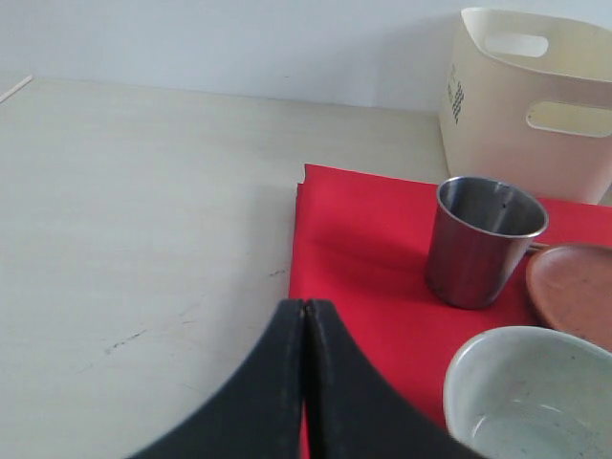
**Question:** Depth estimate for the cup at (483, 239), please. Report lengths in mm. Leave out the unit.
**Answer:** 315

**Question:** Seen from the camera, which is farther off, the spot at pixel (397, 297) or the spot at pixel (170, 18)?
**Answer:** spot at pixel (170, 18)

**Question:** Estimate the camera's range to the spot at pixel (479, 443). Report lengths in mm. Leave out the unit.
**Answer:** 276

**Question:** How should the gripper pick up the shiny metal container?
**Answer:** Grip it gently by the rim or across its sides and keep it upright, since smooth metal can slip.

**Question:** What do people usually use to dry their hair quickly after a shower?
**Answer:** A hair dryer

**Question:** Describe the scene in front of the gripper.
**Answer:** A pale tabletop is partly covered by a red cloth or mat on the right side. A metal cup, a reddish-brown plate and a whitish bowl-like container are grouped there, with a cream bin behind them. The left side of the table is mostly clear, and the dark gripper reaches in from the bottom.

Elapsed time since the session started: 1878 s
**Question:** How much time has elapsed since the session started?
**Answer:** 1878 seconds have elapsed since the session started.

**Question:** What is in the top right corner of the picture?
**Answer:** It is a cream-colored bin with cut-out handles.

